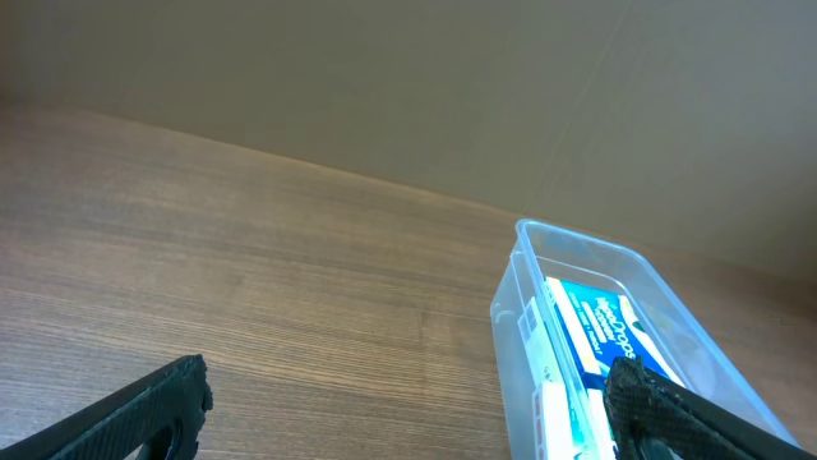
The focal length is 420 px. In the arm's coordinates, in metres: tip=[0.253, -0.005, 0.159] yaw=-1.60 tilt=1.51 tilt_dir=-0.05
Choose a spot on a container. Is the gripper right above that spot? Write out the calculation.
Container: at (557, 253)
Where the gripper would land: below the picture
Error right in the picture ≈ 0.172 m
Error up in the picture ≈ 0.265 m
Picture right, in the arm's axes = (cos(yaw), sin(yaw)) = (cos(-1.60), sin(-1.60)) = (-0.029, -1.000)
Picture up, in the arm's axes = (-sin(yaw), cos(yaw)) = (1.000, -0.029)
Move = error right * picture right + error up * picture up = 0.172 * (-0.029, -1.000) + 0.265 * (1.000, -0.029) = (0.260, -0.180) m
New position = tip + move = (0.253, -0.005) + (0.260, -0.180) = (0.513, -0.185) m
Distance to move = sqrt(0.260^2 + (-0.180)^2) = 0.316 m
Lined up (within 0.02 m)? 0.316 >= 0.02, so no
